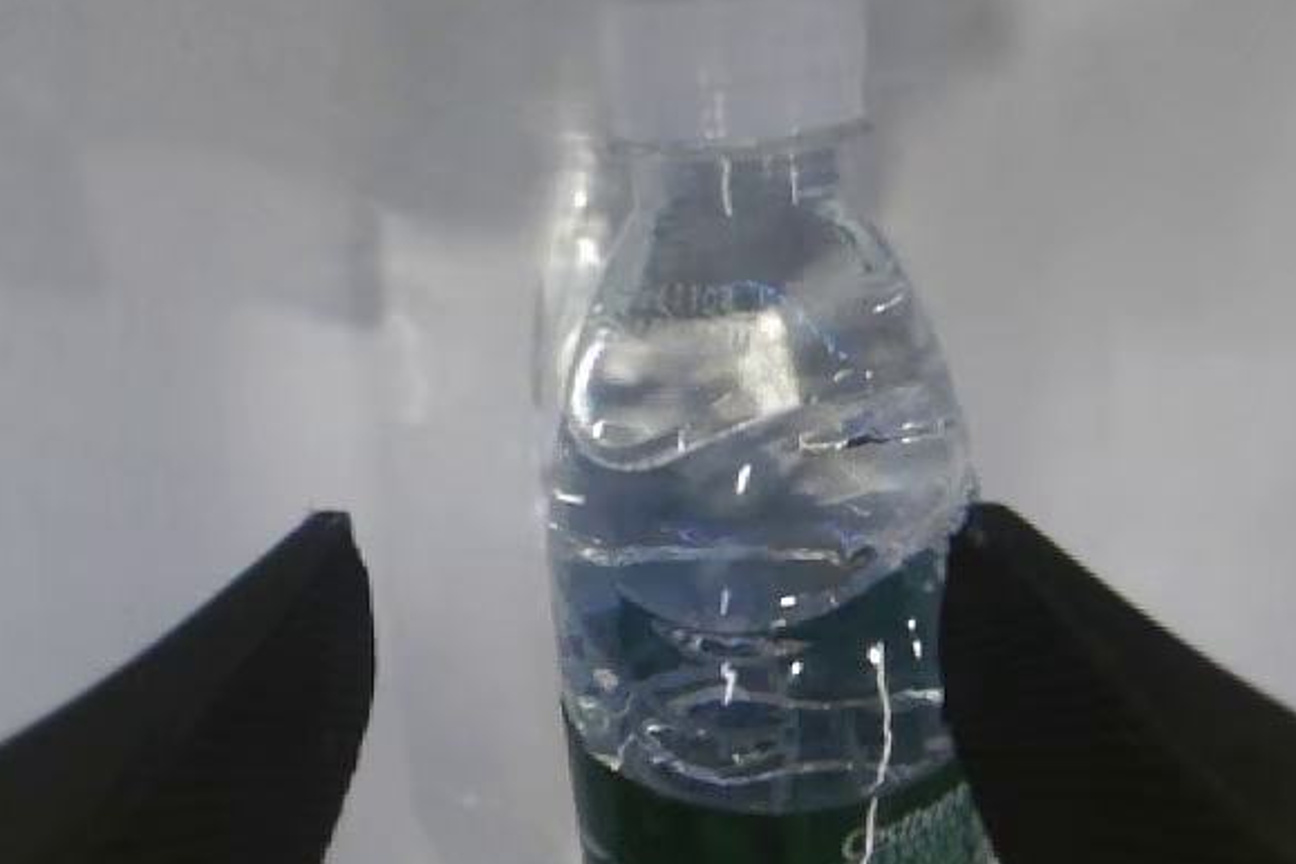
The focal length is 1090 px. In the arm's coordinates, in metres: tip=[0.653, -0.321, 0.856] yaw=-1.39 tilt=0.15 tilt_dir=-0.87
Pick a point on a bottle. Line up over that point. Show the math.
Bottle: pixel (750, 421)
Where the gripper would land: (636, 473)
Offset right in the picture ≈ 0.014 m
Offset up in the picture ≈ 0.007 m
Picture right, in the arm's axes = (cos(yaw), sin(yaw)) = (cos(-1.39), sin(-1.39)) = (0.180, -0.984)
Picture up, in the arm's axes = (-sin(yaw), cos(yaw)) = (0.984, 0.180)
Move = offset right * picture right + offset up * picture up = 0.014 * (0.180, -0.984) + 0.007 * (0.984, 0.180) = (0.009, -0.013) m
Goal = tip + move = (0.653, -0.321) + (0.009, -0.013) = (0.662, -0.334) m
Length of the move = sqrt(0.009^2 + (-0.013)^2) = 0.016 m
Already lined up (within 0.02 m)? 0.016 < 0.02, so yes
